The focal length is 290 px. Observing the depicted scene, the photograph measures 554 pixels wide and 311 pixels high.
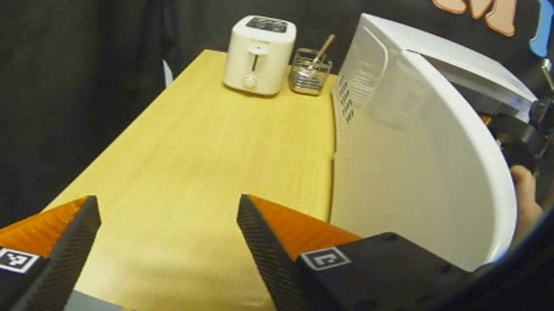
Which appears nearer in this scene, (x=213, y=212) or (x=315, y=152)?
(x=213, y=212)

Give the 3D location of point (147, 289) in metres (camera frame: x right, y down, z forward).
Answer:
(-0.115, 0.170, 0.247)

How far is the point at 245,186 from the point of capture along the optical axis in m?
0.40

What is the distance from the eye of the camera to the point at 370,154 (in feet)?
1.14

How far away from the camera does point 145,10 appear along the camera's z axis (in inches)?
22.14

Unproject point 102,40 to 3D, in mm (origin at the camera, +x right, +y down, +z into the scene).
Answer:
(-374, -285, 475)

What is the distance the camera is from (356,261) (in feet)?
0.30

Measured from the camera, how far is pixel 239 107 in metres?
0.54

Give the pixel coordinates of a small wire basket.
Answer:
(310, 73)

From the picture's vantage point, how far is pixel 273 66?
0.53m

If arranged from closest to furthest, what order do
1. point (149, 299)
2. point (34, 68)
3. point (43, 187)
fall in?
point (149, 299) → point (34, 68) → point (43, 187)

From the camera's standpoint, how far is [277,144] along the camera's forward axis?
486 mm

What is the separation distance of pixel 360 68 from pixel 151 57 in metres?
0.59

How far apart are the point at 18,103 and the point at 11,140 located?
8.8cm

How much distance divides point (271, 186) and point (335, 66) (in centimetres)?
49.8

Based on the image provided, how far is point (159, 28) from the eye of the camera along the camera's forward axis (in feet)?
2.18

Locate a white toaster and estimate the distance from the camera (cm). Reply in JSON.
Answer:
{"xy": [259, 54], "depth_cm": 50.1}

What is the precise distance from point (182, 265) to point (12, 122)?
0.42 m

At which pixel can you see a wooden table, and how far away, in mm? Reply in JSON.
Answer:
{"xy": [212, 164], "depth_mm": 409}

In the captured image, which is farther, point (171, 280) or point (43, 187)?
point (43, 187)
